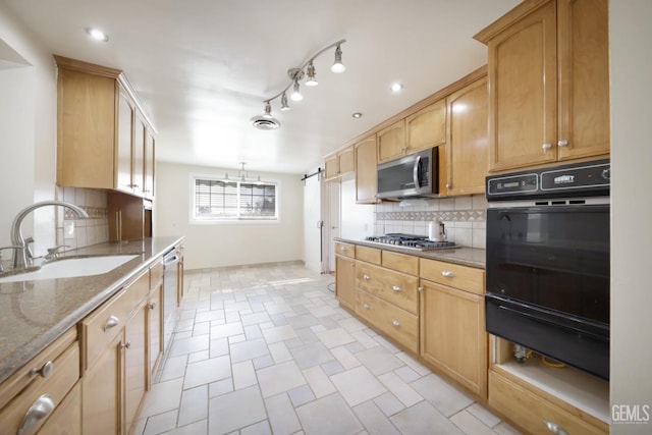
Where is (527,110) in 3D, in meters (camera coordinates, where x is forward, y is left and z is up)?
(1.24, -1.04, 0.55)

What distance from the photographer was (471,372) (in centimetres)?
150

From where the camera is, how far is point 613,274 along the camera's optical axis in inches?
27.0

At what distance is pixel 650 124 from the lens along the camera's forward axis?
0.61 m

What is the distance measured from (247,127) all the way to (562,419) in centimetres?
330

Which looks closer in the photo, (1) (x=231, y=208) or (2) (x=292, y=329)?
(2) (x=292, y=329)

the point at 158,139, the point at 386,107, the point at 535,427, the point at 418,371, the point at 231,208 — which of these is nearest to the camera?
the point at 535,427

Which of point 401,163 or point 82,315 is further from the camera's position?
point 401,163

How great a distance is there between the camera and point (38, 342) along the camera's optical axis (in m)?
0.53

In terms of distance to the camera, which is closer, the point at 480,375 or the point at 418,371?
the point at 480,375

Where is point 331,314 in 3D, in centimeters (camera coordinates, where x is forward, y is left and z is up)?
(287, -7, -116)

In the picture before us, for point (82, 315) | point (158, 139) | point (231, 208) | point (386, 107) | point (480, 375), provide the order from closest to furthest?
point (82, 315) → point (480, 375) → point (386, 107) → point (158, 139) → point (231, 208)

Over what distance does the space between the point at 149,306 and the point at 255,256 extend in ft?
13.2

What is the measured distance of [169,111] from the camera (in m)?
2.38

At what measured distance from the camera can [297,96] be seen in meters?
1.72

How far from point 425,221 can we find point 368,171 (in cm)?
87

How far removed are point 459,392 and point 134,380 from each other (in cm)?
194

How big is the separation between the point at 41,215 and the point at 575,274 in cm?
290

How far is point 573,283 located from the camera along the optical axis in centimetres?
107

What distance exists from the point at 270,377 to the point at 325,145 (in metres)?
2.85

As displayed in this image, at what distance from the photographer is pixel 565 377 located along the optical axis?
1232 millimetres

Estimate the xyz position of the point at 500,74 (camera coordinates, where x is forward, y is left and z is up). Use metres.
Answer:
(1.34, -0.98, 0.80)

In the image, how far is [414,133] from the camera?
229cm
